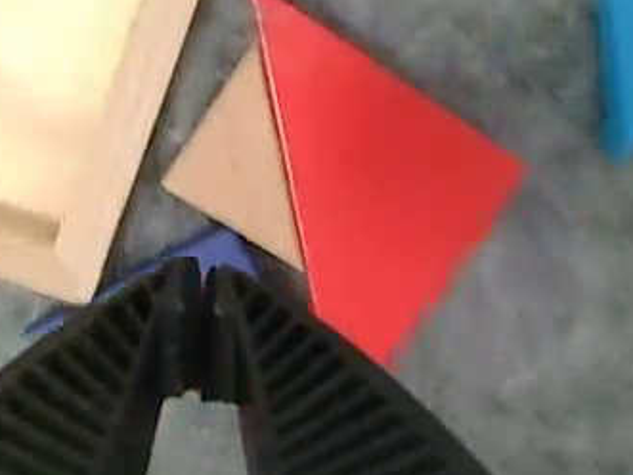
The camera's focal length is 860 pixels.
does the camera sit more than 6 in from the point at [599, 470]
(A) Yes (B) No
(A) Yes

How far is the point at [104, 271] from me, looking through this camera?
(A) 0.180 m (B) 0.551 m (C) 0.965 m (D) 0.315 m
(A) 0.180 m

